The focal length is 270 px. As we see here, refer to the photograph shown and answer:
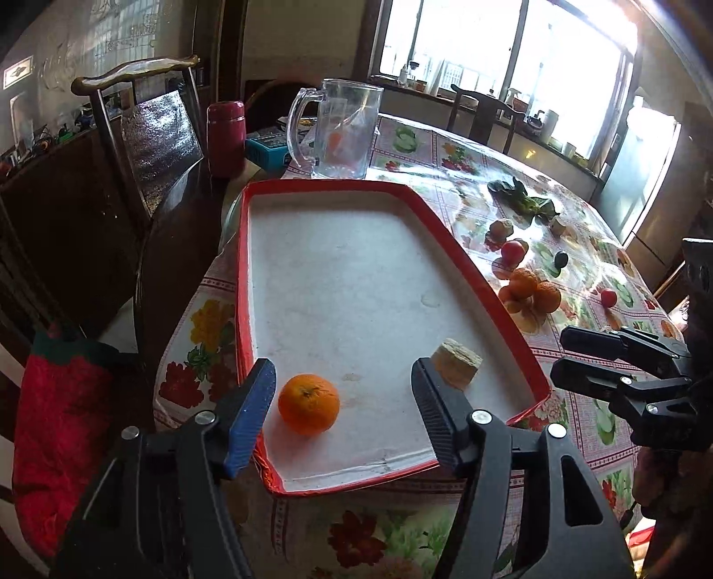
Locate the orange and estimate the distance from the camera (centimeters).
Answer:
[309,403], 13.6 centimeters

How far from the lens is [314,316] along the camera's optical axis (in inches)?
8.23

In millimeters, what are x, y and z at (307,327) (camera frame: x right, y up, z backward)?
(-26, -26, -202)

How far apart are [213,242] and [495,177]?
0.54m

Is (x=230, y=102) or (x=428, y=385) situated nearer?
(x=428, y=385)

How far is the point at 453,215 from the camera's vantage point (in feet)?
1.19

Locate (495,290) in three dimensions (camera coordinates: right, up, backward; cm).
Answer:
(16.7, 0.2, -26.7)

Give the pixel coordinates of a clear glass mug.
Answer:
(337, 129)

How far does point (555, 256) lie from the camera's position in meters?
0.33

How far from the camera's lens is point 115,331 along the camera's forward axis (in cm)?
85.9

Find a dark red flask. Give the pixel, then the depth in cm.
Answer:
(226,139), 36.8 cm

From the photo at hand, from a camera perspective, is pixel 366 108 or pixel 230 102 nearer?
pixel 366 108

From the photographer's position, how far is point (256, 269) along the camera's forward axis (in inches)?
9.20

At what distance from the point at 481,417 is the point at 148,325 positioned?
268mm

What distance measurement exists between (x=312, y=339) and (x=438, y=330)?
10.3cm

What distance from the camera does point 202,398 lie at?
158 mm

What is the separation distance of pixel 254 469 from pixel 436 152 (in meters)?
0.57

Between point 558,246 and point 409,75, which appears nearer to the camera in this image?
point 558,246

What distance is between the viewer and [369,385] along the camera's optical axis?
6.93 inches

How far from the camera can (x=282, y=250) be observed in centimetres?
25.4
